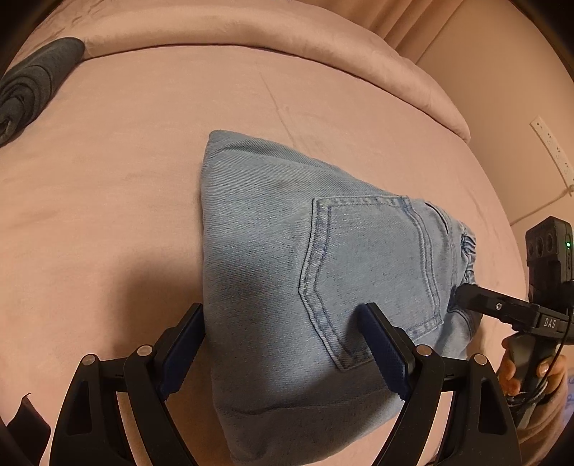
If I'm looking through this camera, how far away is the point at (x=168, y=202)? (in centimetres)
12.9 cm

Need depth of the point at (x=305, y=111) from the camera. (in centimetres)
23.1 cm

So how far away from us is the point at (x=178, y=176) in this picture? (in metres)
0.139 m

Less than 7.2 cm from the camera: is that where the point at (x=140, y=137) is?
No

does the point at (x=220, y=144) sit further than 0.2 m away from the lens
No

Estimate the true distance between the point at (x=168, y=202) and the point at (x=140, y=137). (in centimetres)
7.7 cm

